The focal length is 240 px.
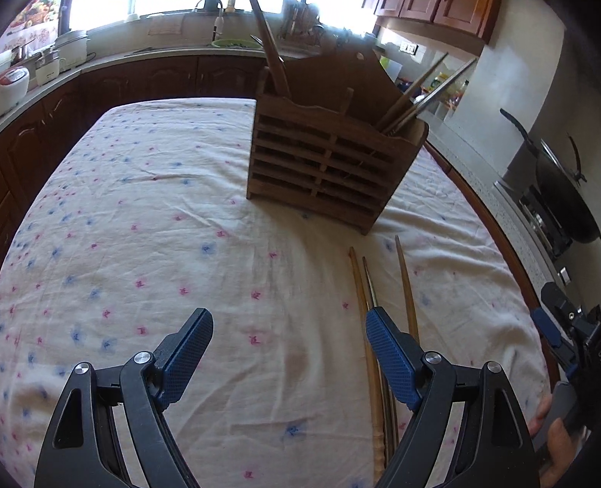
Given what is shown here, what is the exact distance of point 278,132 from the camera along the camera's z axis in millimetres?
187

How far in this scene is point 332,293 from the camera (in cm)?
19.7

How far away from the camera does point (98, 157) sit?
0.23m

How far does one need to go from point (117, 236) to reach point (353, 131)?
0.747 feet

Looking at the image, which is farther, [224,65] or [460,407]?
[224,65]

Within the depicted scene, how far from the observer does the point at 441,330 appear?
0.20 m

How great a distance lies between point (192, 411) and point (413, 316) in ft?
0.66

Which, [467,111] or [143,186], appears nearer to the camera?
[143,186]

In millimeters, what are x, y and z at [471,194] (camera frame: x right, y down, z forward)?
(388, -113, 426)

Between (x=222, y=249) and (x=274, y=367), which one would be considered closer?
(x=274, y=367)

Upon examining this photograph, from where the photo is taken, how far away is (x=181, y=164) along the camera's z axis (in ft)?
0.83

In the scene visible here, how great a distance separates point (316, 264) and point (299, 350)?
0.08m

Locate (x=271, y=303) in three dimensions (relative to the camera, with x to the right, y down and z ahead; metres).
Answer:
(-0.022, 0.046, 0.177)

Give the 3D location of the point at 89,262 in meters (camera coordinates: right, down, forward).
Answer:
(-0.184, 0.016, 0.146)

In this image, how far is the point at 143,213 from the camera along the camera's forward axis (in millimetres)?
195

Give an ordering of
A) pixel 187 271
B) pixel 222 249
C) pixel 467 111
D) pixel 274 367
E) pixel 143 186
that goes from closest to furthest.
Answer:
pixel 274 367, pixel 187 271, pixel 222 249, pixel 143 186, pixel 467 111

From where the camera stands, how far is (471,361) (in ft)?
0.60

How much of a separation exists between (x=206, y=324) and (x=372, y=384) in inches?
5.20

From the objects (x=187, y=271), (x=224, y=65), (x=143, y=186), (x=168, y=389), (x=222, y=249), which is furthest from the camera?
(x=224, y=65)

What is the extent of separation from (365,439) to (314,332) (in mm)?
96

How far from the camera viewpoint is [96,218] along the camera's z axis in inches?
6.84

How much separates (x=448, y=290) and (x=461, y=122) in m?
0.83

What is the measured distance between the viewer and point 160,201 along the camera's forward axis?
20.9cm
